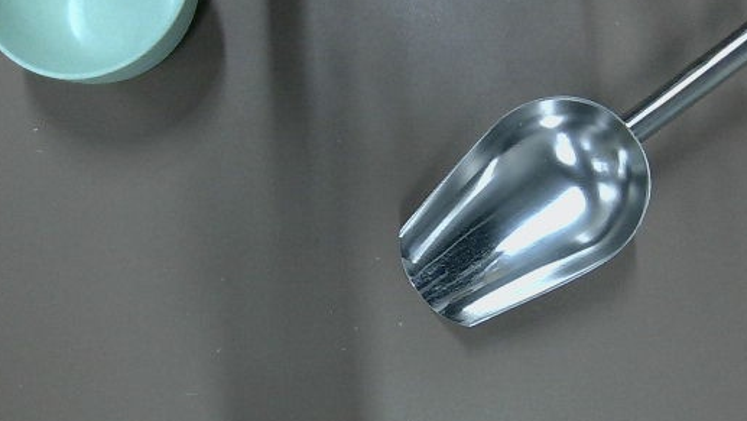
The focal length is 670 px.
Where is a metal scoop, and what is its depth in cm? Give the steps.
Location: (545, 200)
Edge pixels: (544, 98), (648, 202)
Size in pixels = √((648 − 544)² + (202 − 98)²) = 147 px
Real size ≈ 7.9 cm
Distance = focal length × real size ÷ size in pixels = 670 × 7.9 ÷ 147 = 36.0 cm
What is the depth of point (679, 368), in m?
0.392
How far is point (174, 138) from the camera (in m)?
0.427
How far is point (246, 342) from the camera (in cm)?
41.6
